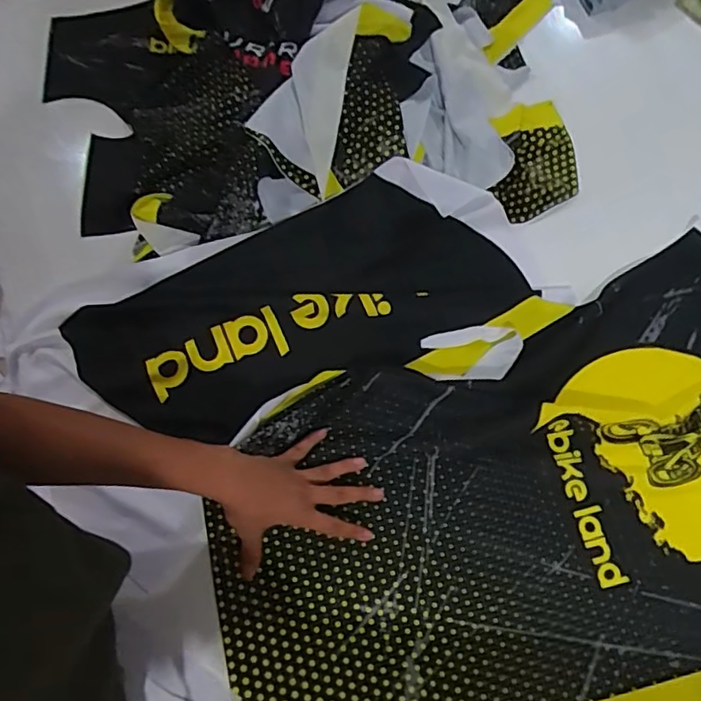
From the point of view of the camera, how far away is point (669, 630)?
1.975 feet

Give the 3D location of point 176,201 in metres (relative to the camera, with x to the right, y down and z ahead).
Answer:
(-0.220, -0.189, 0.734)

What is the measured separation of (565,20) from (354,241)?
499mm

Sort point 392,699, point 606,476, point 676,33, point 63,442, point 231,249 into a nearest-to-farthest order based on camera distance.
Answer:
1. point 63,442
2. point 392,699
3. point 606,476
4. point 231,249
5. point 676,33

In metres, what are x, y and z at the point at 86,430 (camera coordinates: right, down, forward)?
(-0.238, 0.073, 0.524)

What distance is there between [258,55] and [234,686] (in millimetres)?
794

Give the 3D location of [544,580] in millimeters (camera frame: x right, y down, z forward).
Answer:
(206, 245, 617)

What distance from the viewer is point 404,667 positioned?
0.594 m

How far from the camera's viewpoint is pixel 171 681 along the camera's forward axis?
1.950ft

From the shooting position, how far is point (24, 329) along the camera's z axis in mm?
726

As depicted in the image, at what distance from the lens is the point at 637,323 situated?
2.322ft

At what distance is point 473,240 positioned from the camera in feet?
2.427

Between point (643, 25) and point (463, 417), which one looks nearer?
point (463, 417)

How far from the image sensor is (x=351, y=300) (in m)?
0.717

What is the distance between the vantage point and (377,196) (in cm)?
74.8

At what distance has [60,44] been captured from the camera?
2.953ft

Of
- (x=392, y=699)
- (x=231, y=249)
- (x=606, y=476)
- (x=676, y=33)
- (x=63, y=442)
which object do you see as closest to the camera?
(x=63, y=442)

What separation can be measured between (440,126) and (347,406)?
15.84 inches

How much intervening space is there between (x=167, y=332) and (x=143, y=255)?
0.106 metres

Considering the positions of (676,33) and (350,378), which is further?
(676,33)

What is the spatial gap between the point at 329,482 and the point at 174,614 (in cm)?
21.2

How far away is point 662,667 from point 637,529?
0.134 metres

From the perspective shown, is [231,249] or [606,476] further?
[231,249]
